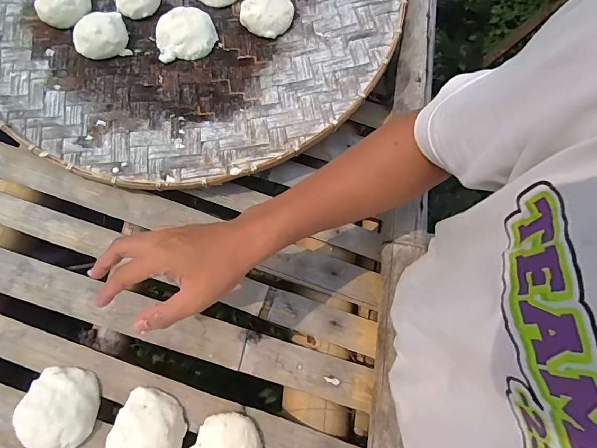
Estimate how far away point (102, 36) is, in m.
0.570
